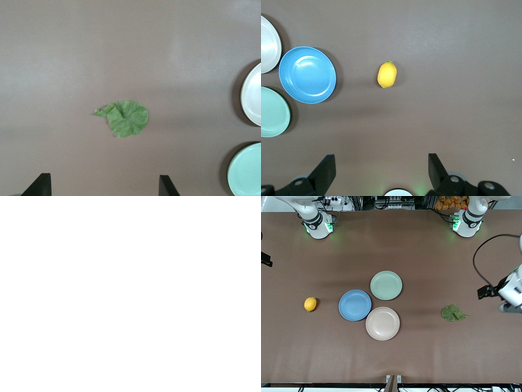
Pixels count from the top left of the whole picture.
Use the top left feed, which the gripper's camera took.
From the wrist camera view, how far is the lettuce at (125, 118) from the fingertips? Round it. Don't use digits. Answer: Fourteen inches.
